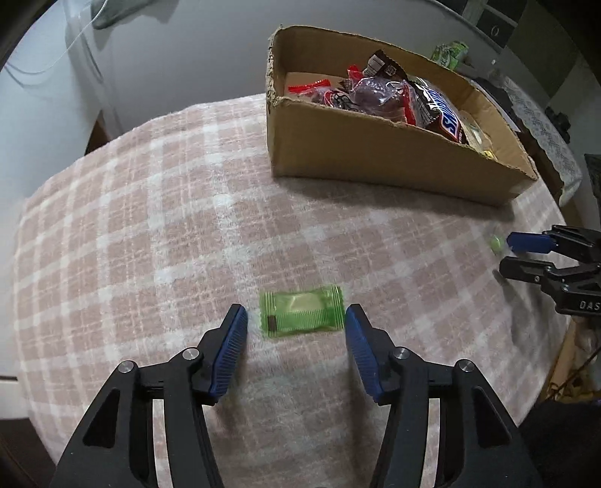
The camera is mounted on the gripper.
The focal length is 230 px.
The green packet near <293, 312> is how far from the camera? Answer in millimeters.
Approximately 121 mm.
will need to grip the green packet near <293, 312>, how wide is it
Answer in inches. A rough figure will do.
Approximately 1 in.
